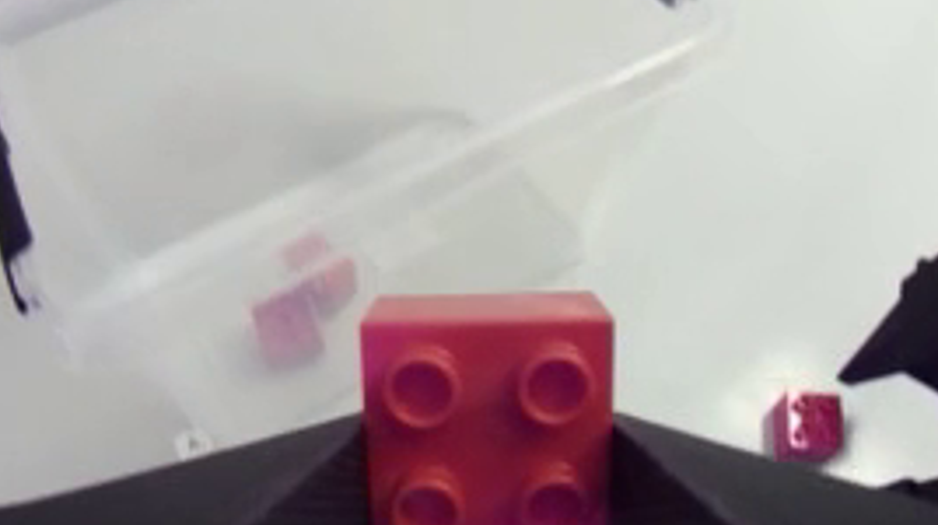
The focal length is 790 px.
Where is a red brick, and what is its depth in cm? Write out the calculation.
Location: (491, 411)
Endpoints: (365, 421), (610, 421)
Apparent size = 610 - 365 = 245 px
Actual size ≈ 3.1 cm
Depth = focal length * actual size / apparent size = 790 * 3.1 / 245 = 10.0 cm
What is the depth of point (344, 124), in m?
0.451
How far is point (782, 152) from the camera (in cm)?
50.0
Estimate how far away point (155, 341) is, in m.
0.213
